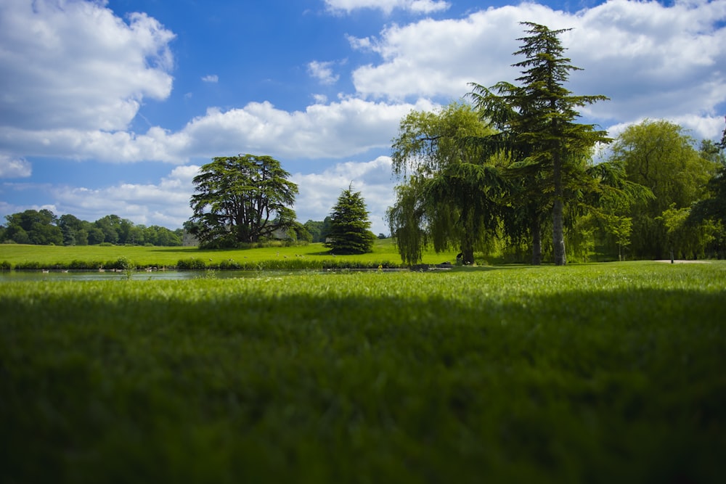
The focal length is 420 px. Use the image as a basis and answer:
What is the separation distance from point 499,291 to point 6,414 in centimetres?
599

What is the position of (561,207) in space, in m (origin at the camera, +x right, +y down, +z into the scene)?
(10.03, -1.72, 21.02)

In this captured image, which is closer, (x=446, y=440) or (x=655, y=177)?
(x=446, y=440)

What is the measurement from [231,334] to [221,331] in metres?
0.16

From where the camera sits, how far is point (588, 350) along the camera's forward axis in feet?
9.55

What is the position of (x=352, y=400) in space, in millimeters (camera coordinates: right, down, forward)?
(-52, 786, 2066)

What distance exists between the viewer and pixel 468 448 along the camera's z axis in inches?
61.6

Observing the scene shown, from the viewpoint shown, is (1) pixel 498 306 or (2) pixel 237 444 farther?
(1) pixel 498 306

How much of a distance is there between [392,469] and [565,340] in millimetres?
2240

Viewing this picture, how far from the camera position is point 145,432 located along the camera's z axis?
68.2 inches

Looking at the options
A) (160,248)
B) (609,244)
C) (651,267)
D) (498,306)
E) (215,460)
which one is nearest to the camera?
(215,460)

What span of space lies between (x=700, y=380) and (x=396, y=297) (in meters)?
3.56

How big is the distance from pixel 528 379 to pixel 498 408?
0.48 m

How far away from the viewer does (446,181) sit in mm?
22625

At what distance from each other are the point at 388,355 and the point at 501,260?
114ft

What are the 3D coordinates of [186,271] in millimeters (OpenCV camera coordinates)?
(-14282, 2356, 33750)

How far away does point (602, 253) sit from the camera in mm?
42812

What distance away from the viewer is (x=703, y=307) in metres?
4.53

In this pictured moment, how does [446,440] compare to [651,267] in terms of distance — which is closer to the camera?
[446,440]

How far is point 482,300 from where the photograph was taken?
525 cm

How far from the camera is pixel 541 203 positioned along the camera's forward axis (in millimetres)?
21266

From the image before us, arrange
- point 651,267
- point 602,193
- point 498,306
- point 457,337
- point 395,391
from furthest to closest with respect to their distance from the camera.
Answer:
point 602,193 → point 651,267 → point 498,306 → point 457,337 → point 395,391

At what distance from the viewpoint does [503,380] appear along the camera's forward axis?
7.43 feet
